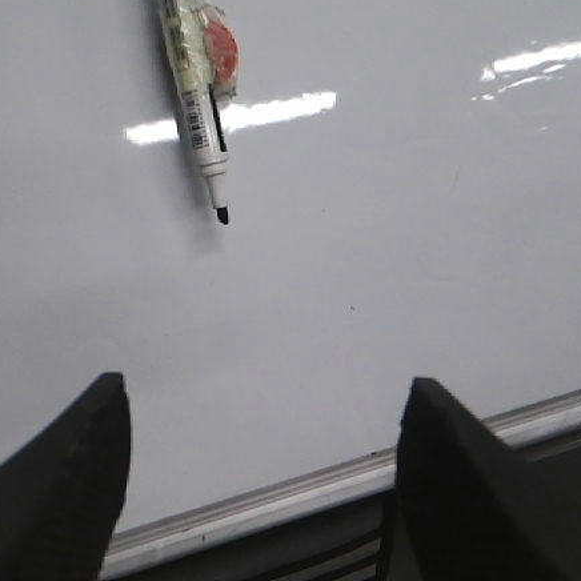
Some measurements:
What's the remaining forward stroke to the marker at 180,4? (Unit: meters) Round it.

0.18 meters

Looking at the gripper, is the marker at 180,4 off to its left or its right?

left

